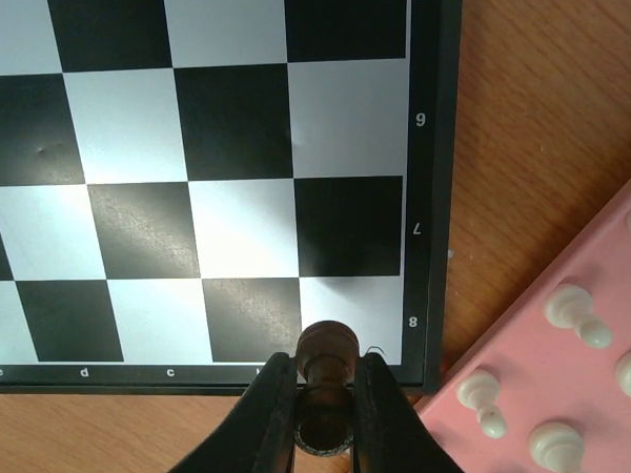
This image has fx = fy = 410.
The spot at pixel (284,122) sits 0.116 meters from the camera.
From the viewpoint, the pink tray at (607,285) is farther than the spot at pixel (165,77) by approximately 0.024 meters.
The distance from the spot at pixel (627,331) to the pink tray at (607,285) is 0.021 meters.
Of the spot at pixel (627,331) and the spot at pixel (285,142), the camera is farther from the spot at pixel (627,331).
